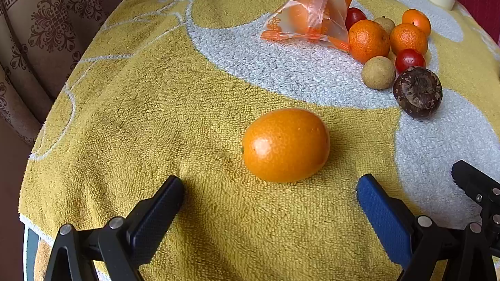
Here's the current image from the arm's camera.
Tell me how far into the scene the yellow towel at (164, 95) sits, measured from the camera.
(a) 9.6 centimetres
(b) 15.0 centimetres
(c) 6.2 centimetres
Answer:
(b)
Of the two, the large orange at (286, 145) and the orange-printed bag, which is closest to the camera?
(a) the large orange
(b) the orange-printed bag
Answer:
(a)
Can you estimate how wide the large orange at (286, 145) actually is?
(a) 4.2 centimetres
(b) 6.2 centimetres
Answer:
(a)
